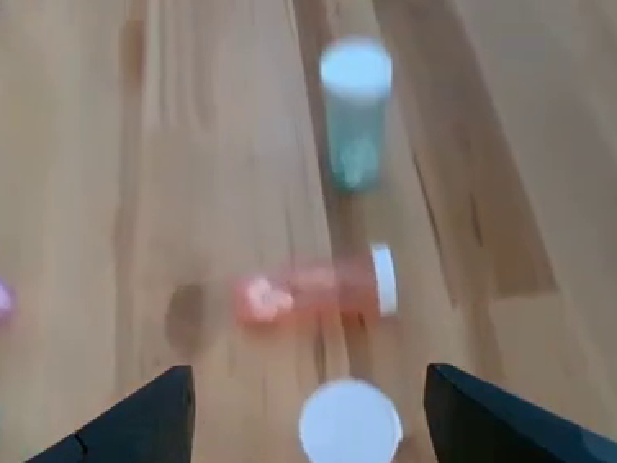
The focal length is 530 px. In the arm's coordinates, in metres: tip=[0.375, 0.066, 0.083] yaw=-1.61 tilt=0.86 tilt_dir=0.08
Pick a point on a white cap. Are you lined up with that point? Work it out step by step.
White cap: at (351, 434)
Where the gripper would land if lowered vertically: (327, 429)
Error right in the image ≈ 0.007 m
Error up in the image ≈ -0.002 m
Image right, in the arm's axes = (cos(yaw), sin(yaw)) = (cos(-1.61), sin(-1.61)) = (-0.039, -0.999)
Image up, in the arm's axes = (-sin(yaw), cos(yaw)) = (0.999, -0.039)
Move = error right * image right + error up * image up = 0.007 * (-0.039, -0.999) + (-0.002) * (0.999, -0.039) = (-0.002, -0.007) m
Goal = tip + move = (0.375, 0.066) + (-0.002, -0.007) = (0.373, 0.059) m
Distance to move = sqrt((-0.002)^2 + (-0.007)^2) = 0.007 m
Lined up (within 0.02 m)? 0.007 < 0.02, so yes
